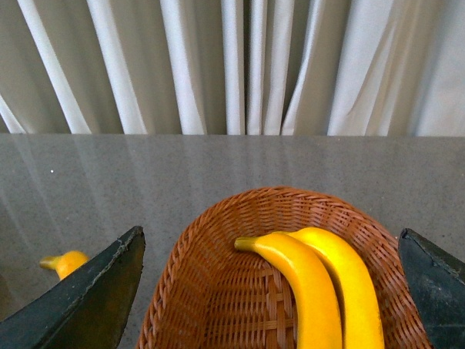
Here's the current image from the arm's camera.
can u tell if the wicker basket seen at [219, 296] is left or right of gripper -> For the wicker basket seen at [219, 296], it's left.
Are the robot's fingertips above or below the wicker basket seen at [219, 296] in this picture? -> In the picture, the robot's fingertips are above the wicker basket seen at [219, 296].
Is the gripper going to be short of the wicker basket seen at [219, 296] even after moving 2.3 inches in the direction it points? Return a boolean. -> True
